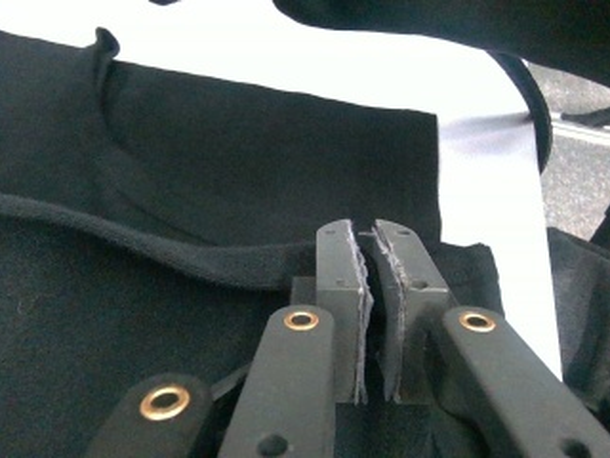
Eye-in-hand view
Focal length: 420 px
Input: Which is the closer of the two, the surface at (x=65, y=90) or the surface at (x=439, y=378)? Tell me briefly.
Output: Should be the surface at (x=439, y=378).
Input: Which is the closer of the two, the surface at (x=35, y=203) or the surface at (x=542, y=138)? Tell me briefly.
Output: Should be the surface at (x=35, y=203).
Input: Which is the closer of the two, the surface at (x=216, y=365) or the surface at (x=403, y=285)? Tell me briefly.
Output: Should be the surface at (x=403, y=285).
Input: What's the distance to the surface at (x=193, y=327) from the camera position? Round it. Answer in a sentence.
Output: I'd estimate 7 in.
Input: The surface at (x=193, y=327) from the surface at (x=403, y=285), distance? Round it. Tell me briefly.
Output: approx 5 in
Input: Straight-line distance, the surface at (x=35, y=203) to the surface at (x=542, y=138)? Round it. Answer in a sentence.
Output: I'd say 11 in.
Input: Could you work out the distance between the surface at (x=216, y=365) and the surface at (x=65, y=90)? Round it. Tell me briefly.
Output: Best guess: 8 in.
